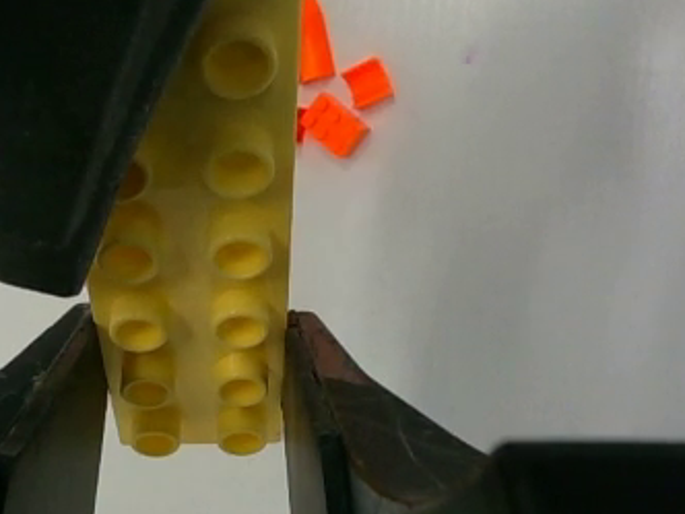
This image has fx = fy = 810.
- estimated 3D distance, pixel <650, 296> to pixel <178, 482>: 22.1 centimetres
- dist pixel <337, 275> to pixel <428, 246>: 4.0 centimetres
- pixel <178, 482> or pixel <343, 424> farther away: pixel <178, 482>
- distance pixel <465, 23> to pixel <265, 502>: 22.1 centimetres
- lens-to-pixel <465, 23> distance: 31.5 centimetres
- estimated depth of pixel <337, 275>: 34.2 centimetres
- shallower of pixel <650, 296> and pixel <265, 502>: pixel <650, 296>
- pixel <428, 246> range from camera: 32.8 centimetres
